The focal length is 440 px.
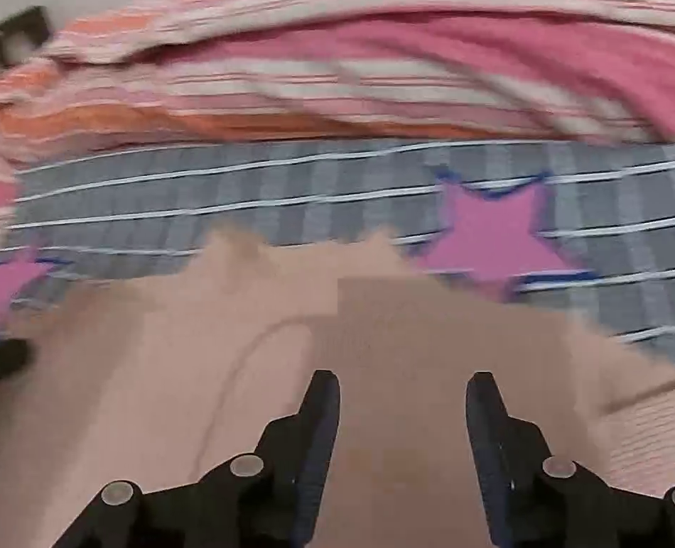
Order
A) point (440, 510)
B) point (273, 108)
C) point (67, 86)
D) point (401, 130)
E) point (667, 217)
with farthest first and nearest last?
point (67, 86) → point (273, 108) → point (401, 130) → point (667, 217) → point (440, 510)

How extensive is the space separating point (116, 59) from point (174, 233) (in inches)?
9.36

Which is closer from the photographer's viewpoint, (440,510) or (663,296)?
(440,510)

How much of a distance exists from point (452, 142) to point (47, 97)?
0.597m

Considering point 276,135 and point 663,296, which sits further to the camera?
point 276,135

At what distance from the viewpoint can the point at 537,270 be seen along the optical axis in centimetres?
23.5

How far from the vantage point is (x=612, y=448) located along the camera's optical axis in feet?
0.456

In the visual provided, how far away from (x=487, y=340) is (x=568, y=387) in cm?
4.7

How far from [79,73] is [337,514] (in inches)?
23.00

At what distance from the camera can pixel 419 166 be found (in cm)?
29.4

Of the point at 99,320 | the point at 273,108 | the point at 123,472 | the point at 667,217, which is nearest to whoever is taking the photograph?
the point at 123,472

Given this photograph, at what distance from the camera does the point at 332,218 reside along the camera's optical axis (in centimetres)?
30.2

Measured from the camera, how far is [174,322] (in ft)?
0.854

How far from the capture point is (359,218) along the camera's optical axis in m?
0.295

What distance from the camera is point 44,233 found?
424 millimetres

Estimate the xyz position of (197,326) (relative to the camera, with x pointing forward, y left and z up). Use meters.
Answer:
(0.254, 0.085, -0.031)

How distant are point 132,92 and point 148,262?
0.699 feet

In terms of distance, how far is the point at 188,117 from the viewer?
15.63 inches

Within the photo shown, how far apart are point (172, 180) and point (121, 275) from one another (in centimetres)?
9.9

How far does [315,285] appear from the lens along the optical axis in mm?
258

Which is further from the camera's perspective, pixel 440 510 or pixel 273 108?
pixel 273 108

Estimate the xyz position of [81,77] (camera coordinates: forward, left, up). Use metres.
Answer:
(0.459, 0.344, 0.249)

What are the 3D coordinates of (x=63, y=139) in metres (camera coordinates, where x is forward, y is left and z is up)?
(0.500, 0.385, 0.181)
